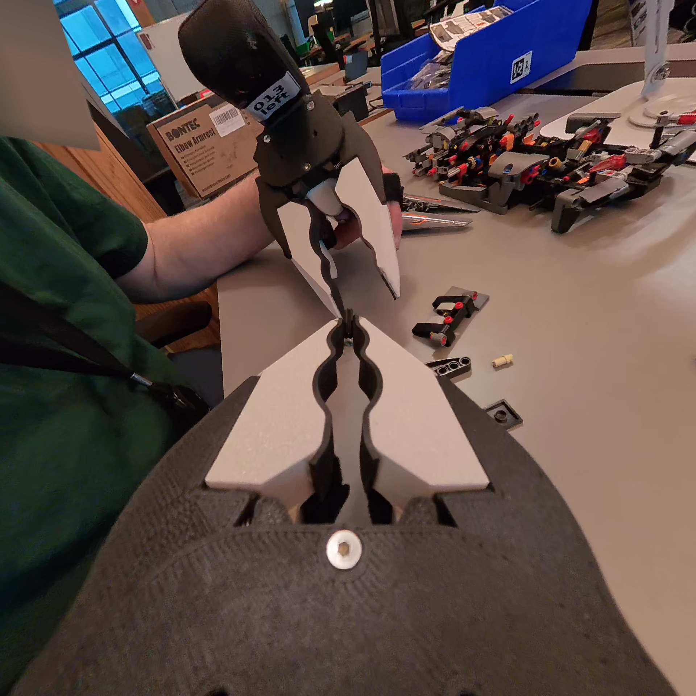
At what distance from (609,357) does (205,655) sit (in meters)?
0.22

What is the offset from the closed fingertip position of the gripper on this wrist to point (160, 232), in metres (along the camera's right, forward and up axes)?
(-0.229, 0.203, 0.125)

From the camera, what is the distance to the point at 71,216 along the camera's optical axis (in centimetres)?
28.2

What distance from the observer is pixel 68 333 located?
0.634 feet

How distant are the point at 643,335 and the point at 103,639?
0.840ft

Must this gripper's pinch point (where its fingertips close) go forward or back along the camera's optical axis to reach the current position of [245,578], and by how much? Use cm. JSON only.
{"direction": "back", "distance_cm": 10.7}

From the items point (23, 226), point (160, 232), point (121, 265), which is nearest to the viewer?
point (23, 226)

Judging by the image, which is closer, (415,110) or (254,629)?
(254,629)

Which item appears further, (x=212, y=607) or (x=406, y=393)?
(x=406, y=393)

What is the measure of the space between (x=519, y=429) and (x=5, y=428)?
27.0cm

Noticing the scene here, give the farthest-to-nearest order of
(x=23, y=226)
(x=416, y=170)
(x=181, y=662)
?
(x=416, y=170)
(x=23, y=226)
(x=181, y=662)

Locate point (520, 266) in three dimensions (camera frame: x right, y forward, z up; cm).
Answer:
(14.4, 24.3, 6.8)

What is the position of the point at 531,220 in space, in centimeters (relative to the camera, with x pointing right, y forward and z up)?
(17.4, 27.7, 12.1)

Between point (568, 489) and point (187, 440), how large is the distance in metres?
0.17

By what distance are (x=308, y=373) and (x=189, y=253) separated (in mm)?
343

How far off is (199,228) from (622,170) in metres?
0.42

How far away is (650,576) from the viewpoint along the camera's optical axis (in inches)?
4.52

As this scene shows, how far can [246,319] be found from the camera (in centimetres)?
31.5

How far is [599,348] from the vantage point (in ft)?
0.59

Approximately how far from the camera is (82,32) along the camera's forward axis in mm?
3987

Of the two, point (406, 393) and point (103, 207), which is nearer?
point (406, 393)

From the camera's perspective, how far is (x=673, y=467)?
0.13 meters

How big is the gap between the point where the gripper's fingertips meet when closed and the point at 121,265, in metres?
0.32

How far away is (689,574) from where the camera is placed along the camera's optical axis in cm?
11.2

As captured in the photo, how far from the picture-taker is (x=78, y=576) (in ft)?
0.50

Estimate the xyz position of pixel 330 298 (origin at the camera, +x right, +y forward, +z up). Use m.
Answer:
(-0.013, 0.221, 0.038)

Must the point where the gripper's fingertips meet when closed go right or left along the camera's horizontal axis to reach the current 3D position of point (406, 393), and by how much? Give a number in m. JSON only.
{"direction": "right", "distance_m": 0.017}
